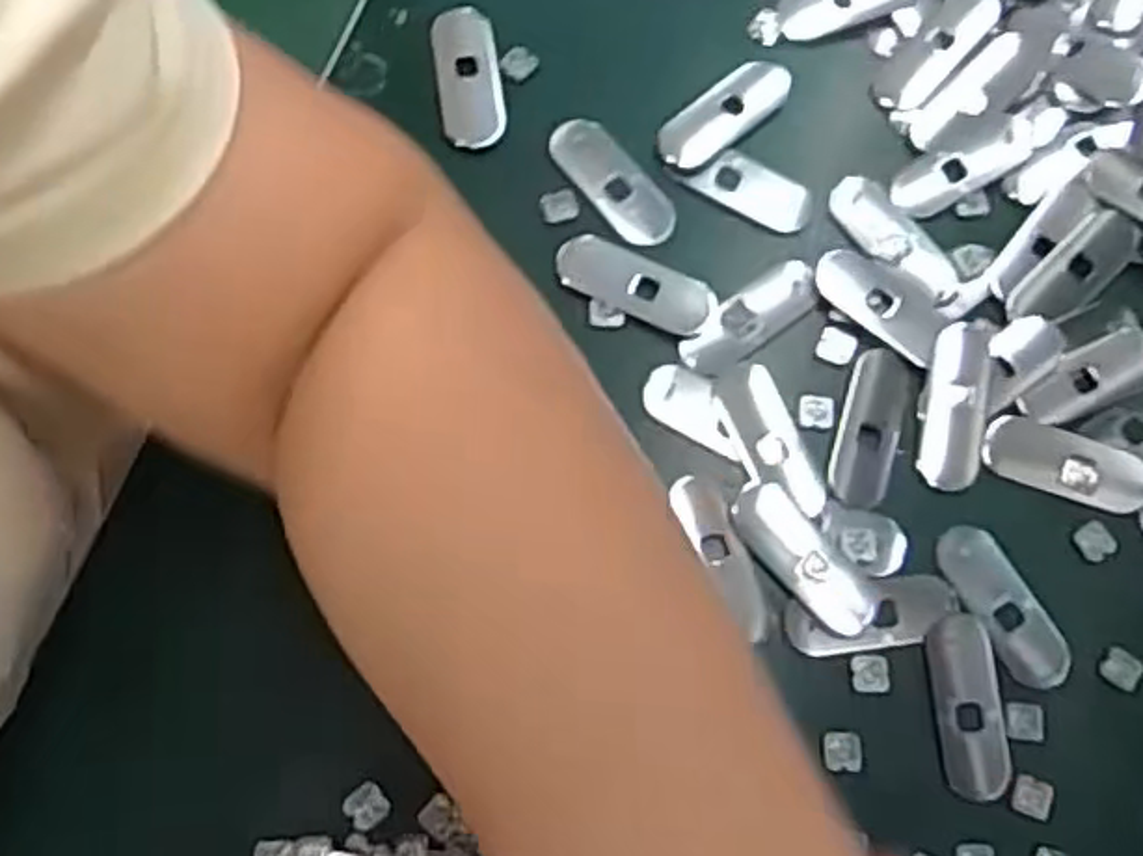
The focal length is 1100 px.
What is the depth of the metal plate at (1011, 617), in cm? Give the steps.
Endpoints: (948, 529), (1058, 687)
Actual size ~ 5.5 cm
Apparent size = sqrt((1058 - 948)**2 + (687 - 529)**2) = 193 px
Depth = focal length * actual size / apparent size = 1100 * 5.5 / 193 = 31.3 cm
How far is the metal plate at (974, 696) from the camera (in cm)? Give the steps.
Endpoints: (952, 613), (984, 802)
Actual size ~ 5.4 cm
Apparent size = sqrt((984 - 952)**2 + (802 - 613)**2) = 192 px
Depth = focal length * actual size / apparent size = 1100 * 5.4 / 192 = 30.9 cm
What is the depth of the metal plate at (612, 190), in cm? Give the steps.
Endpoints: (559, 125), (666, 241)
Actual size ~ 5.1 cm
Apparent size = sqrt((666 - 559)**2 + (241 - 125)**2) = 158 px
Depth = focal length * actual size / apparent size = 1100 * 5.1 / 158 = 35.5 cm
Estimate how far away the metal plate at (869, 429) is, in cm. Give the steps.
Endpoints: (890, 351), (848, 507)
Actual size ~ 4.8 cm
Apparent size = sqrt((890 - 848)**2 + (507 - 351)**2) = 162 px
Depth = focal length * actual size / apparent size = 1100 * 4.8 / 162 = 32.6 cm
